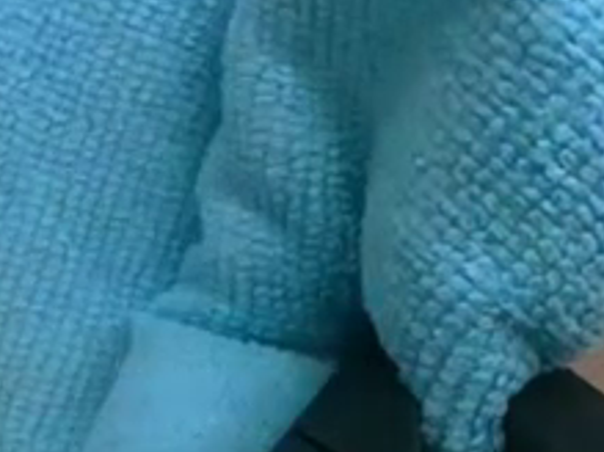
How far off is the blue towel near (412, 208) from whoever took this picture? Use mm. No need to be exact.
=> 88 mm
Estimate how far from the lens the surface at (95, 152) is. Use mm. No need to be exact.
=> 116 mm
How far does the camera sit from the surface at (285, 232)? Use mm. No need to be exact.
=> 102 mm
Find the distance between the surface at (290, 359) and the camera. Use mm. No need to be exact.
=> 104 mm
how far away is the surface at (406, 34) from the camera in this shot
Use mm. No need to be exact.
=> 91 mm
